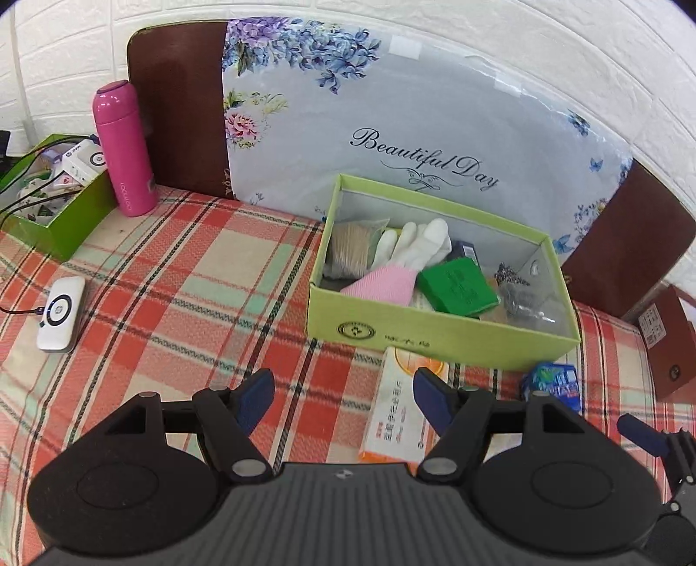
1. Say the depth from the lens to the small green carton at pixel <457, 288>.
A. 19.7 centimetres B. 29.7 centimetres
B
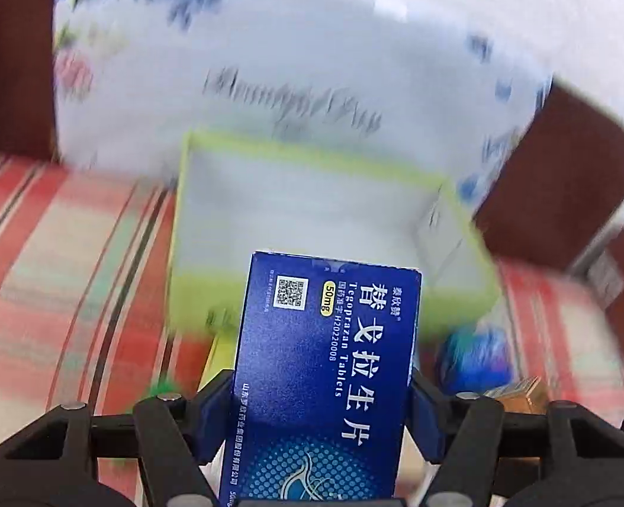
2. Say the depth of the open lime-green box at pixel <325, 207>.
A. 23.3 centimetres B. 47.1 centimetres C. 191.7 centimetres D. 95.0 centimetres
B
